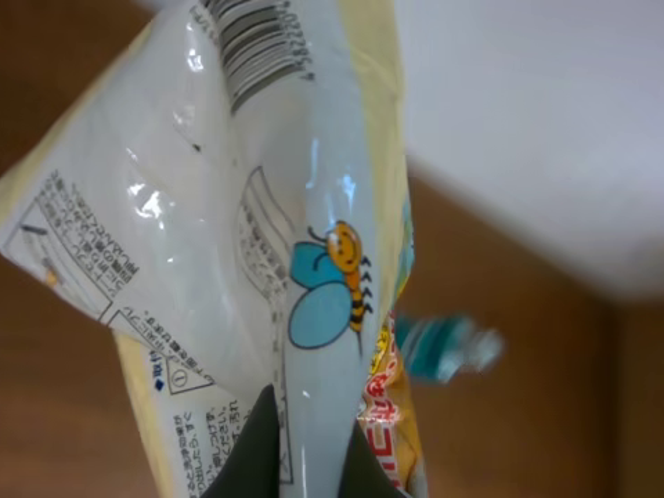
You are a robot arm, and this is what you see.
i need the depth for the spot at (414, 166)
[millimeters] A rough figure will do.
676 mm.
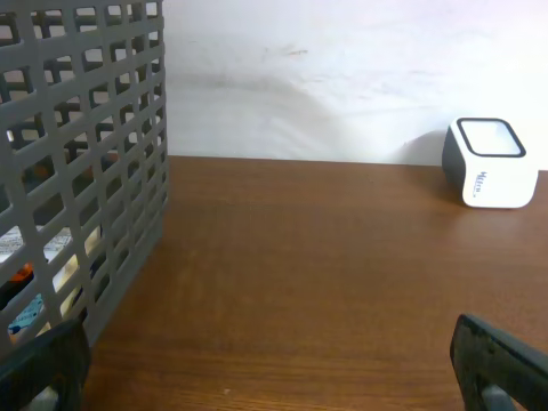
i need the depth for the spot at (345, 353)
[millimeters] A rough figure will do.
291 mm.
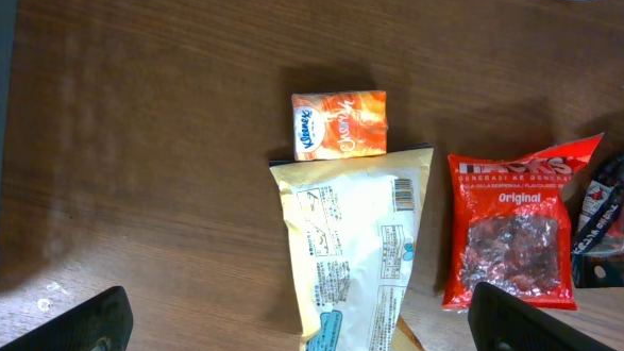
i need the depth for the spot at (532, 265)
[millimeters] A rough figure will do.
292 mm.
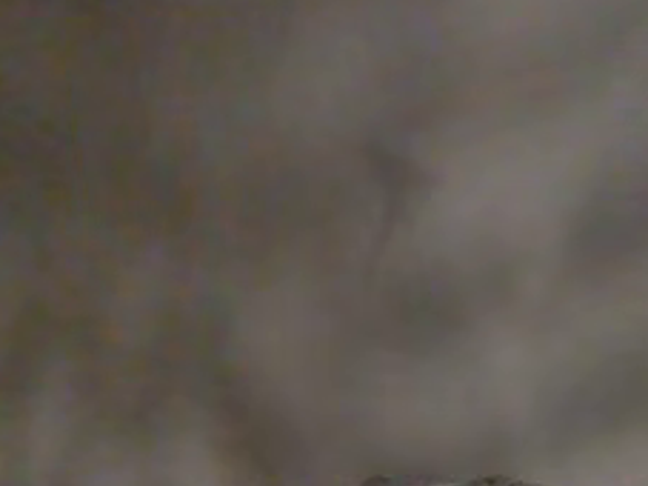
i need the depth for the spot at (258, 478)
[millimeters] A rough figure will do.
167 mm.
